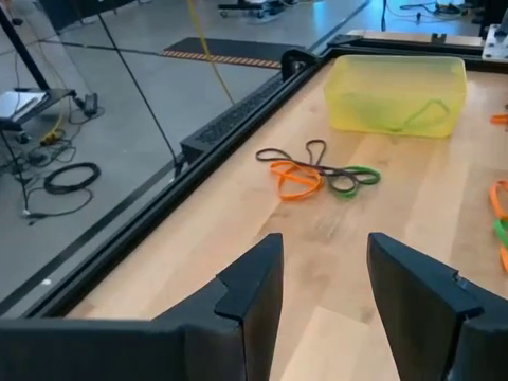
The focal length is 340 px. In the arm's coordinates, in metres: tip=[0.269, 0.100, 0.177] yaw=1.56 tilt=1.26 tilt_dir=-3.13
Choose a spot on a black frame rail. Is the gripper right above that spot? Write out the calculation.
Black frame rail: pixel (66, 294)
Spot straight below the gripper: below the picture
Offset right in the picture ≈ -0.237 m
Offset up in the picture ≈ 0.115 m
Picture right, in the arm's axes = (cos(yaw), sin(yaw)) = (cos(1.56), sin(1.56)) = (0.011, 1.000)
Picture up, in the arm's axes = (-sin(yaw), cos(yaw)) = (-1.000, 0.011)
Move = offset right · picture right + offset up · picture up = -0.237 · (0.011, 1.000) + 0.115 · (-1.000, 0.011) = (-0.118, -0.236) m
Goal = tip + move = (0.269, 0.100) + (-0.118, -0.236) = (0.151, -0.136) m
Distance to move = √((-0.118)² + (-0.236)²) = 0.264 m
Lined up (within 0.02 m)? 0.264 ≥ 0.02, so no
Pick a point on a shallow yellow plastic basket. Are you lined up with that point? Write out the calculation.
Shallow yellow plastic basket: pixel (393, 94)
Spot straight below the gripper: below the picture
Offset right in the picture ≈ 0.111 m
Offset up in the picture ≈ 0.358 m
Picture right, in the arm's axes = (cos(yaw), sin(yaw)) = (cos(1.56), sin(1.56)) = (0.011, 1.000)
Picture up, in the arm's axes = (-sin(yaw), cos(yaw)) = (-1.000, 0.011)
Move = offset right · picture right + offset up · picture up = 0.111 · (0.011, 1.000) + 0.358 · (-1.000, 0.011) = (-0.357, 0.115) m
Goal = tip + move = (0.269, 0.100) + (-0.357, 0.115) = (-0.088, 0.215) m
Distance to move = √((-0.357)² + 0.115²) = 0.375 m
Lined up (within 0.02 m)? 0.375 ≥ 0.02, so no
